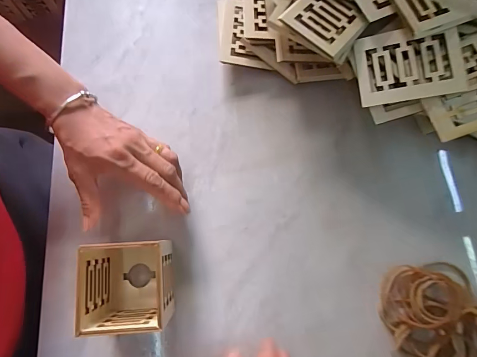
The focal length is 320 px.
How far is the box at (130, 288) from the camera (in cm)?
29.5
